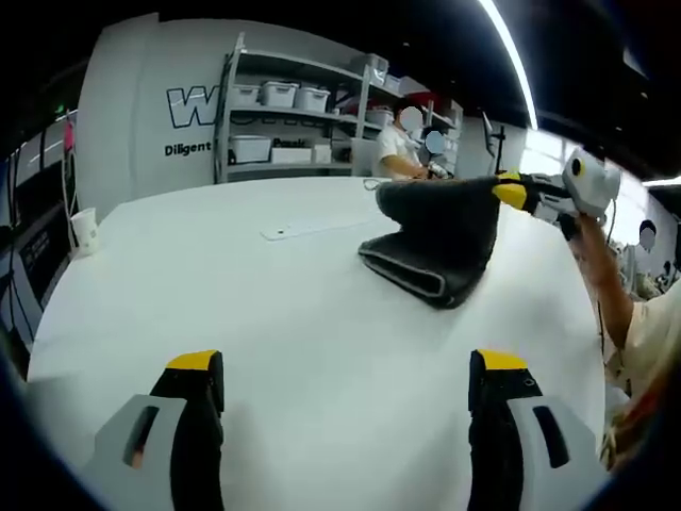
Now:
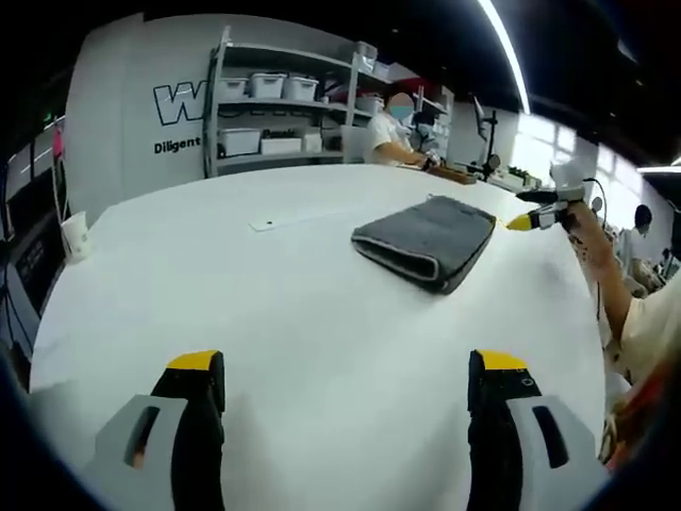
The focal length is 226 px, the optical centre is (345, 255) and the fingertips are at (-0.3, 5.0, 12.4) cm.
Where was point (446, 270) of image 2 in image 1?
[452, 287]
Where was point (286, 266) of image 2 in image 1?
[295, 276]
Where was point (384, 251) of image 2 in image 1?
[391, 266]
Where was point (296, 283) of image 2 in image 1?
[304, 294]
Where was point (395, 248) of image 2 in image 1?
[402, 264]
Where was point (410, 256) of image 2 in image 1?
[417, 272]
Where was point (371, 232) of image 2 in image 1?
[379, 247]
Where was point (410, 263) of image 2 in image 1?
[416, 279]
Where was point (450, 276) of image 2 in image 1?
[456, 292]
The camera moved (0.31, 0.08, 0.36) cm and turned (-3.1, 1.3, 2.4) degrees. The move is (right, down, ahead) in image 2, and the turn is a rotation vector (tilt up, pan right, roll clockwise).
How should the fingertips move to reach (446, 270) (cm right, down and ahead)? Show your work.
Match in image 1: (452, 287)
Lens distortion: small
Corrected for the turn = (452, 287) rotated by (3.1, -1.3, -2.4) degrees = (446, 270)
Parallax in x = 446 − 446 = 0 px, too small to triangulate
Depth by eye ≈ 24.9 cm
Right of the camera ≈ 12.0 cm
Down from the camera ≈ 1.9 cm
From the fingertips = (right, down, depth) − fingertips = (12.0, 1.9, 24.9) − (-0.3, 5.0, 12.4) = (12.3, -3.1, 12.5) cm
Between the fingers? no
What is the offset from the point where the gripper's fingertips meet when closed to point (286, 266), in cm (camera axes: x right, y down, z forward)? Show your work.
Match in image 1: (295, 276)
Lens distortion: small
Corrected for the turn = (295, 276) rotated by (3.1, -1.3, -2.4) degrees = (290, 266)
Parallax in x = 290 − 286 = 4 px, too small to triangulate
Depth by eye ≈ 27.7 cm
Right of the camera ≈ -7.3 cm
Down from the camera ≈ 1.5 cm
From the fingertips = (right, down, depth) − fingertips = (-7.3, 1.5, 27.7) − (-0.3, 5.0, 12.4) = (-7.0, -3.5, 15.3) cm
Between the fingers? no
